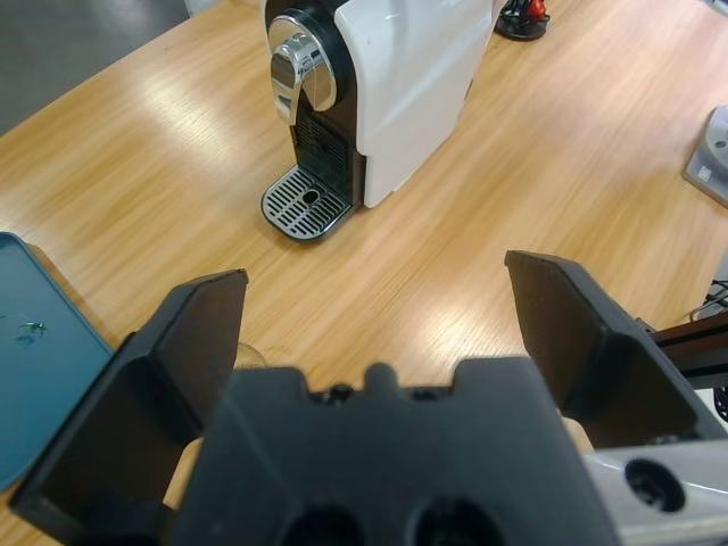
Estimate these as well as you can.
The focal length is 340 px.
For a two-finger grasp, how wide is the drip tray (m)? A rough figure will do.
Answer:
0.08 meters
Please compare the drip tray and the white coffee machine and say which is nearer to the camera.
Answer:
The white coffee machine
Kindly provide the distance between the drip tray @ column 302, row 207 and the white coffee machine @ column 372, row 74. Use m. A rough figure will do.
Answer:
0.17 meters
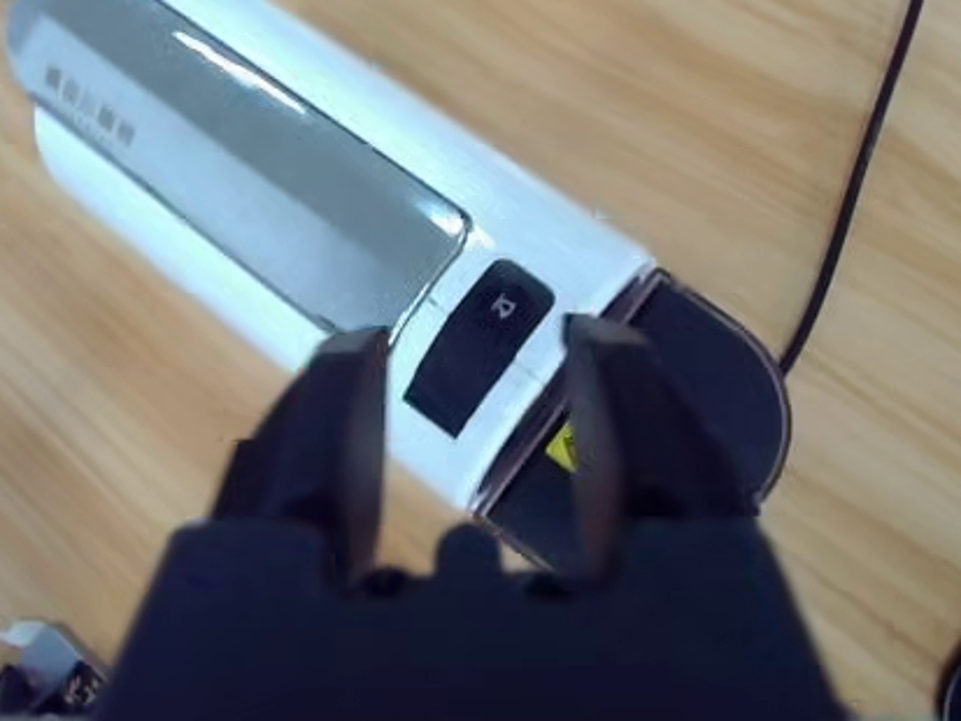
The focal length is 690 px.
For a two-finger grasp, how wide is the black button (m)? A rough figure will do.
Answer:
0.02 meters
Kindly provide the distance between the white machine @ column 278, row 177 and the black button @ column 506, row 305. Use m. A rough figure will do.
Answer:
0.08 meters
